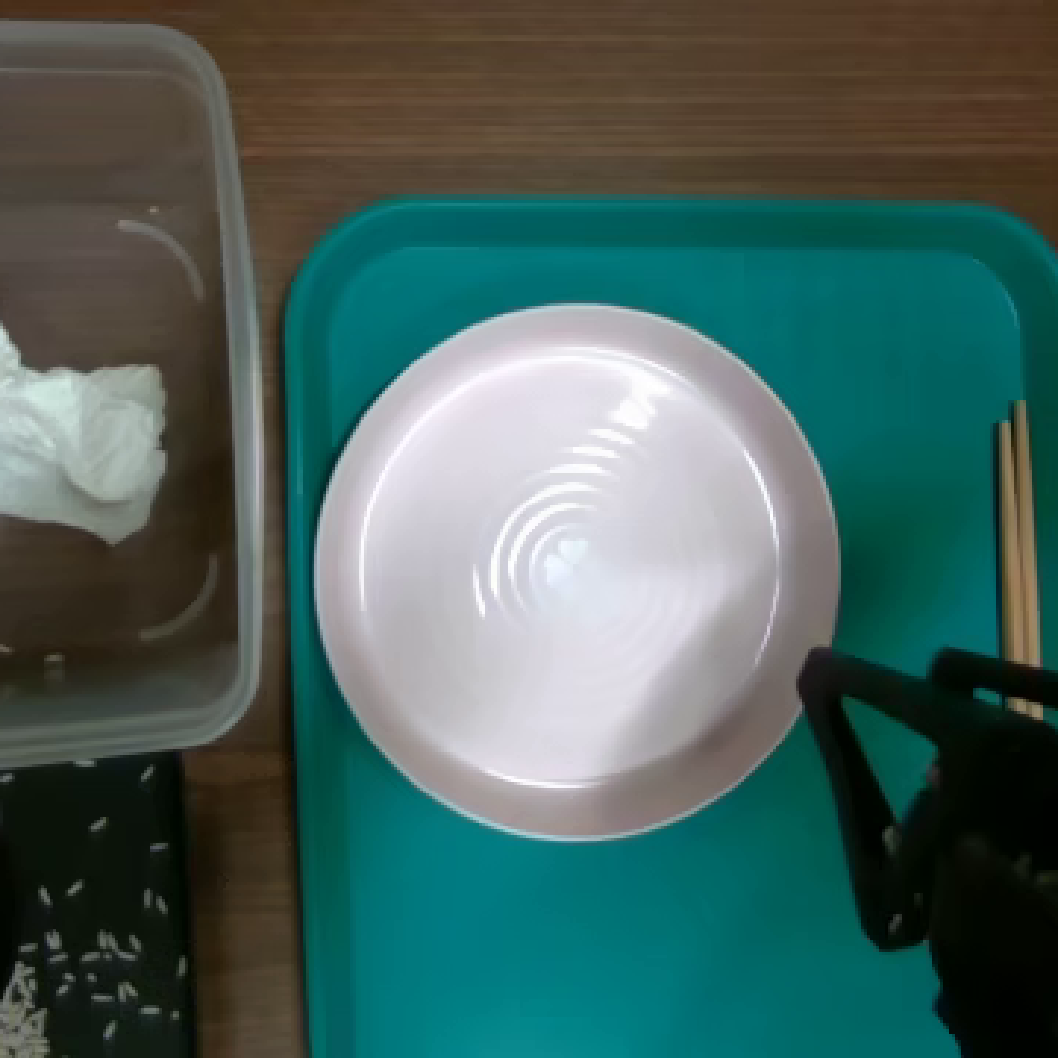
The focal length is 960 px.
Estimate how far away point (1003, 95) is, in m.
0.383
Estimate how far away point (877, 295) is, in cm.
37.0
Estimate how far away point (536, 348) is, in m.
0.337
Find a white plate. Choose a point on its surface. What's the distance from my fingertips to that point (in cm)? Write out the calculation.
Where the fingertips would meet: pixel (471, 871), depth ≈ 9.5 cm
White plate: pixel (580, 533), depth ≈ 34.8 cm
Ahead = object depth - fingertip depth = 34.8 - 9.5 = 25.3 cm
Right of the fingertips ≈ 3.7 cm
Down from the fingertips ≈ -3.4 cm
Straight-line distance = √(ahead² + right² + down²) = √(25.3² + 3.7² + (-3.4)²) = 25.8 cm
